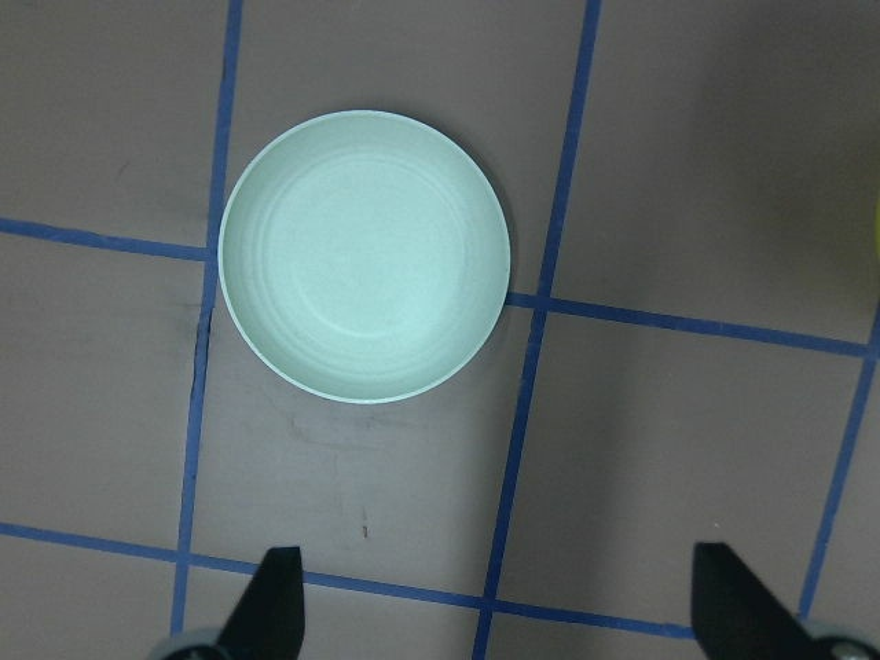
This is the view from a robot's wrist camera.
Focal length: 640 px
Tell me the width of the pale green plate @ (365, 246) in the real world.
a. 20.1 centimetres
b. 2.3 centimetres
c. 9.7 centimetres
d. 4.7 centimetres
a
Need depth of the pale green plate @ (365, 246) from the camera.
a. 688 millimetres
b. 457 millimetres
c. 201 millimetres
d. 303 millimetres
b
